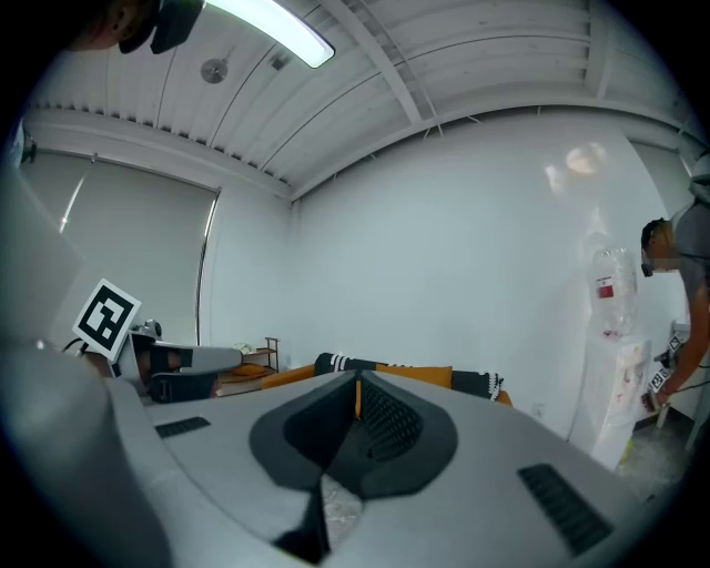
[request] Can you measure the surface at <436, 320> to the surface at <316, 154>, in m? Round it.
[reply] 2.2m
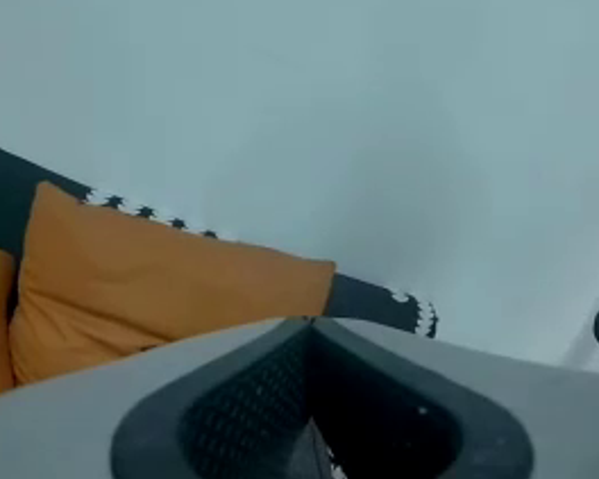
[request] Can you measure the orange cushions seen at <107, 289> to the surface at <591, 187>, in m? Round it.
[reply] 1.1m
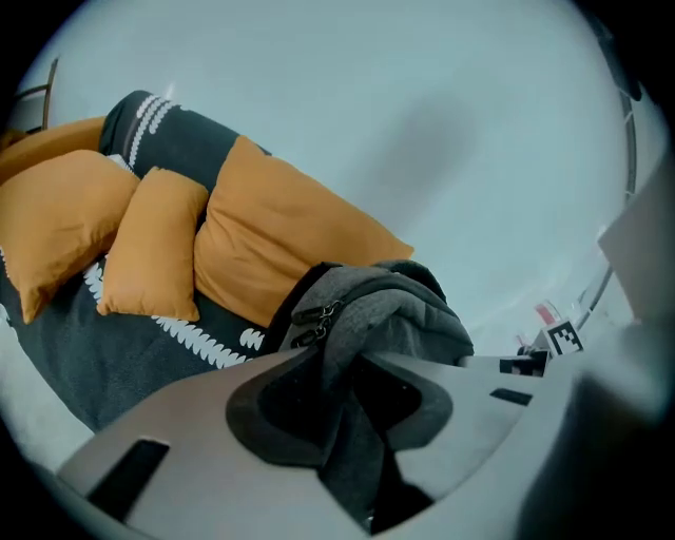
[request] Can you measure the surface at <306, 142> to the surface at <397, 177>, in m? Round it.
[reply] 0.3m
